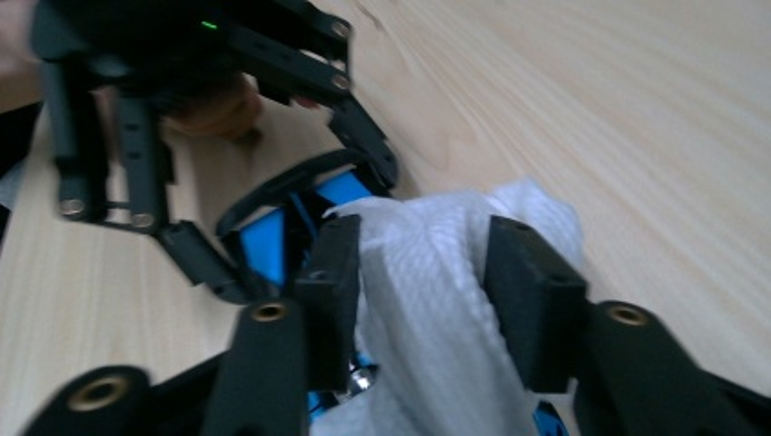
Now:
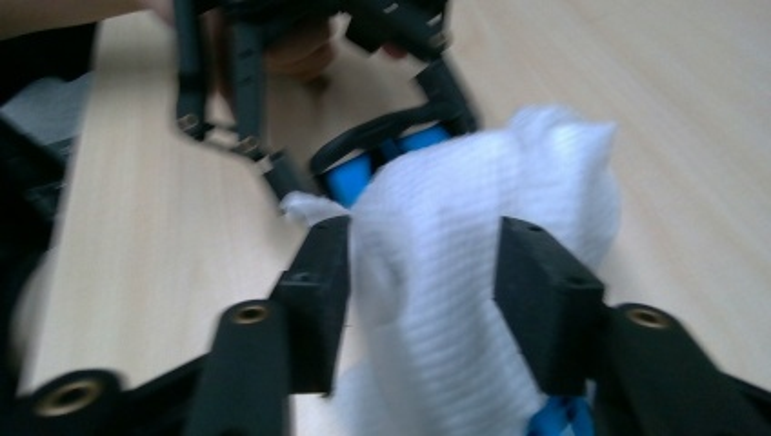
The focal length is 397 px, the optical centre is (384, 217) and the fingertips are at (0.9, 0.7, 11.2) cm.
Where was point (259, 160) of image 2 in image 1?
[159, 235]
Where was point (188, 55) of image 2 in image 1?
[64, 137]
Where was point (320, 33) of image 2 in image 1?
[233, 92]
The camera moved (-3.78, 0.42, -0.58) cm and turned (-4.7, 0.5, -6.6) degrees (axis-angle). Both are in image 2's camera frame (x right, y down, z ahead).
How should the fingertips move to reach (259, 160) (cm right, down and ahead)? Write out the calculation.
In image 1: (159, 235)
Lens distortion: small
Corrected for the turn = (159, 235) rotated by (4.7, -0.5, 6.6) degrees = (155, 176)
Parallax in x = 155 - 259 = -104 px
Pixels from centre = 155 - 384 = -229 px
Depth = (focal length * move right - pixels from centre * move ahead) / parallax = (397 * (-3.78) - (-229) * (-0.58)) / (-104) = (-1500.66 - 132.82) / (-104) = -1633.48 / (-104) = 15.7 cm
Right of the camera = (x - centre x) * depth / focal length = (259 - 384) * 15.7 / 397 = -4.9 cm
Down from the camera = (y - centre y) * depth / focal length = (160 - 217) * 15.7 / 397 = -2.3 cm
Offset = (right, down, depth) - fingertips = (-4.9, -2.3, 15.7) - (0.9, 0.7, 11.2) = (-5.8, -3.0, 4.5) cm
Would closing now pinch that exact spot? no
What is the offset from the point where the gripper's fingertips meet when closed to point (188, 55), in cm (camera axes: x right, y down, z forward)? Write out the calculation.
In image 1: (64, 137)
Lens distortion: small
Corrected for the turn = (64, 137) rotated by (4.7, -0.5, 6.6) degrees = (64, 64)
Parallax in x = 64 - 188 = -124 px
Pixels from centre = 64 - 384 = -320 px
Depth = (focal length * move right - pixels from centre * move ahead) / parallax = (397 * (-3.78) - (-320) * (-0.58)) / (-124) = (-1500.66 - 185.6) / (-124) = -1686.26 / (-124) = 13.6 cm
Right of the camera = (x - centre x) * depth / focal length = (188 - 384) * 13.6 / 397 = -6.7 cm
Down from the camera = (y - centre y) * depth / focal length = (55 - 217) * 13.6 / 397 = -5.5 cm
Offset = (right, down, depth) - fingertips = (-6.7, -5.5, 13.6) - (0.9, 0.7, 11.2) = (-7.6, -6.2, 2.4) cm
Would closing now pinch that exact spot? no
